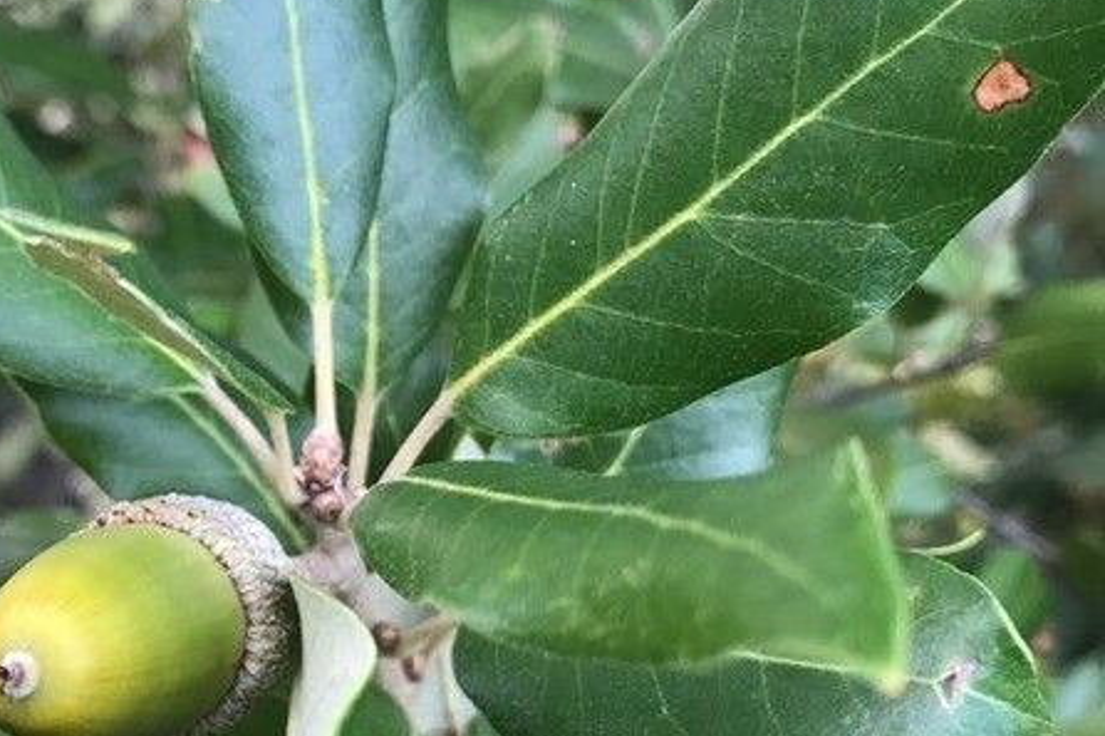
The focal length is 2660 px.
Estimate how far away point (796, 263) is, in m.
0.164
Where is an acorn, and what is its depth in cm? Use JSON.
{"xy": [137, 628], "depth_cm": 16.6}
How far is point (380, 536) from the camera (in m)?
0.165
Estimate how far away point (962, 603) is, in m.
0.168
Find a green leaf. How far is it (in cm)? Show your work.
Pixel: (776, 714)
Edges: (499, 729), (1039, 695)
Size in pixels = sqrt((1039 - 499)^2 + (729 - 695)^2) = 541 px
Physical size: about 3.4 cm
Depth = focal length * physical size / size in pixels = 2660 * 3.4 / 541 = 16.7 cm
